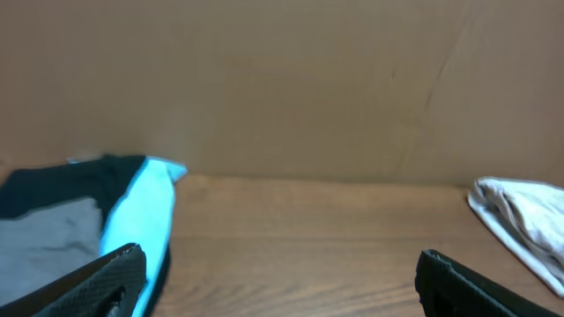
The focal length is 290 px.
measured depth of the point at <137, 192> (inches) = 19.0
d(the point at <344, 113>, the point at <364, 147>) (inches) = 4.1
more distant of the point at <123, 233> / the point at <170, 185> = point at <170, 185>
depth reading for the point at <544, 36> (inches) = 20.7
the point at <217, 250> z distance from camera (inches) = 18.0
